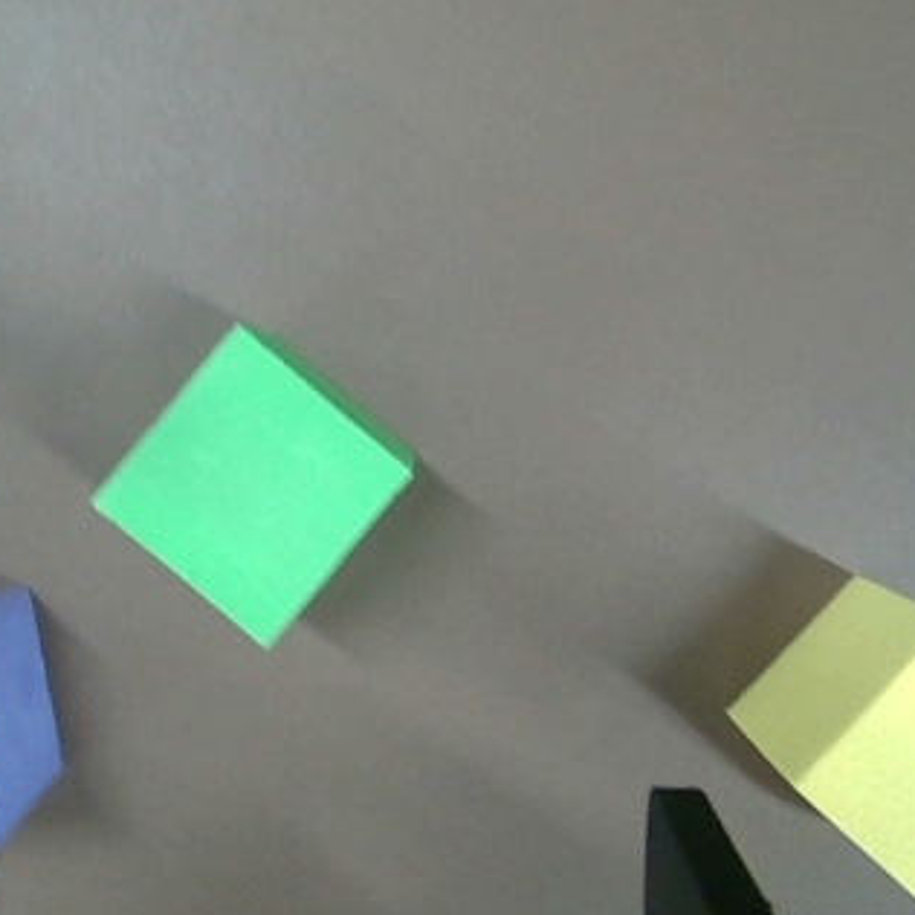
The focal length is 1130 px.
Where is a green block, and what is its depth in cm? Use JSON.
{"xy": [264, 473], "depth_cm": 29.4}
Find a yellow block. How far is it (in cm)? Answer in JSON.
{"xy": [887, 716], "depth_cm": 29.1}
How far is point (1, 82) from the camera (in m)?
0.348
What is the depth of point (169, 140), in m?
0.348
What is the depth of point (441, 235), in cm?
34.9
